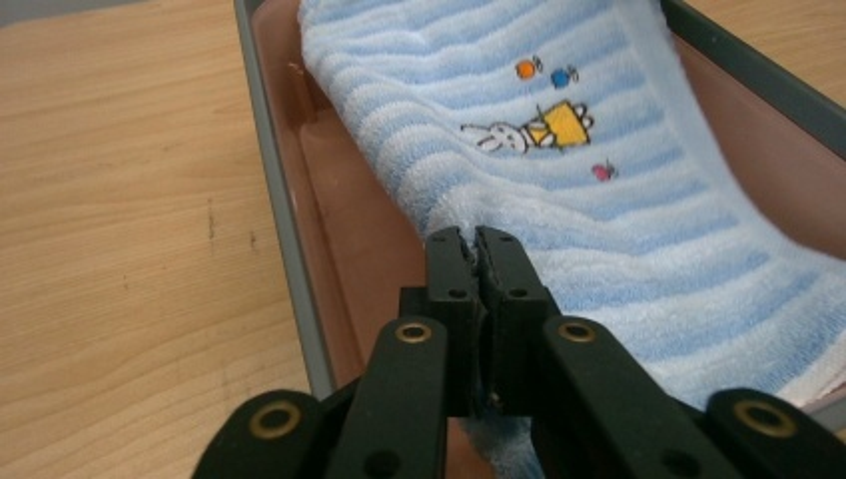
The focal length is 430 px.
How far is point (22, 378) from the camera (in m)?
0.188
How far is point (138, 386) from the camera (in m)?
0.186
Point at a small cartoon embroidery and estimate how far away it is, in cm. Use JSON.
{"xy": [555, 128], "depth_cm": 19.1}
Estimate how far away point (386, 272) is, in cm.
21.5
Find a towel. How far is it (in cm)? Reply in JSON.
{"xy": [515, 104], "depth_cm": 19.8}
